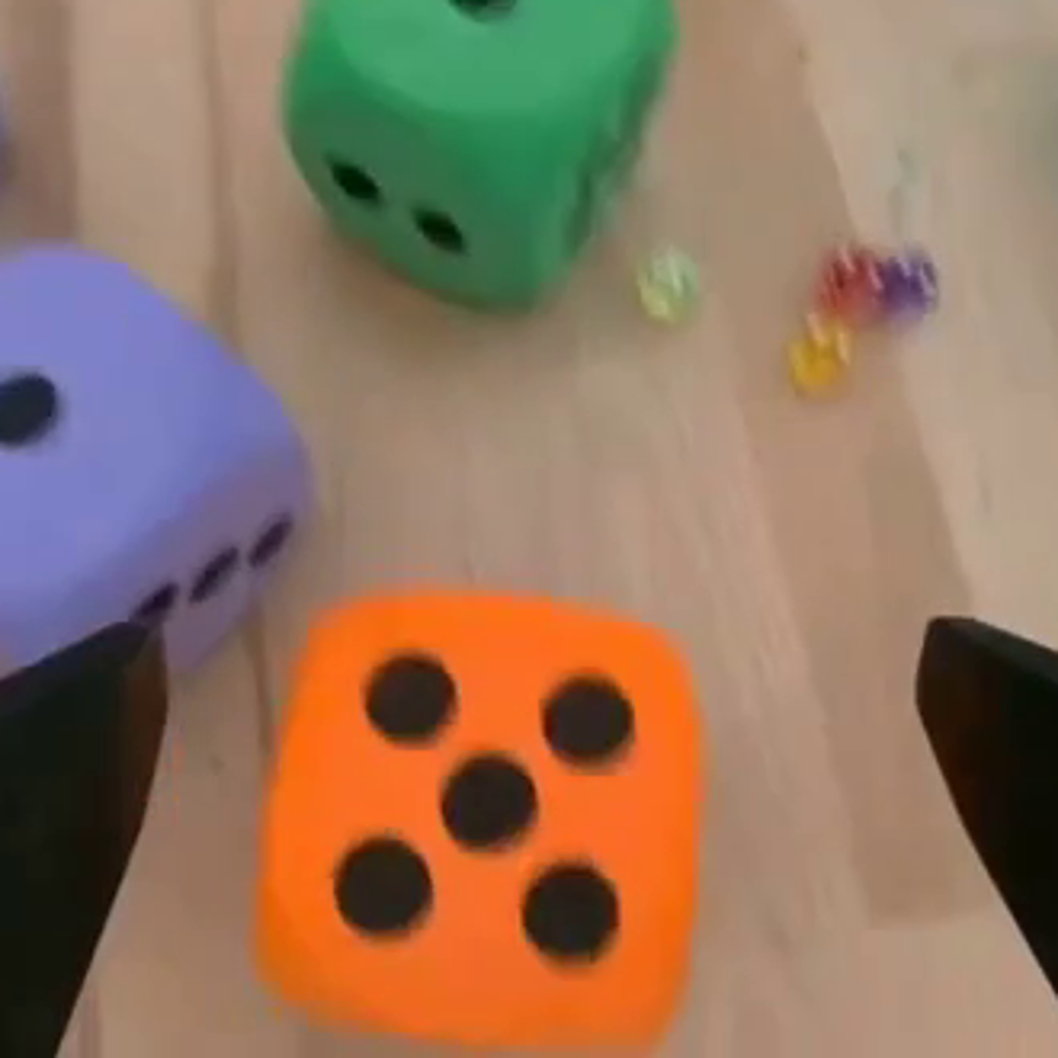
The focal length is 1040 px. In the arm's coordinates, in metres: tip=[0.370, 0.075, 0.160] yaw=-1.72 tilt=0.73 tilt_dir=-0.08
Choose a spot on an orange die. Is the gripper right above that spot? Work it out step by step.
Orange die: at (485, 819)
Where the gripper would land: (526, 757)
Error right in the image ≈ -0.007 m
Error up in the image ≈ -0.011 m
Image right, in the arm's axes = (cos(yaw), sin(yaw)) = (cos(-1.72), sin(-1.72)) = (-0.149, -0.989)
Image up, in the arm's axes = (-sin(yaw), cos(yaw)) = (0.989, -0.149)
Move = error right · image right + error up · image up = -0.007 · (-0.149, -0.989) + (-0.011) · (0.989, -0.149) = (-0.010, 0.009) m
New position = tip + move = (0.370, 0.075) + (-0.010, 0.009) = (0.360, 0.084) m
Distance to move = √((-0.010)² + 0.009²) = 0.013 m
Lined up (within 0.02 m)? 0.013 < 0.02, so yes
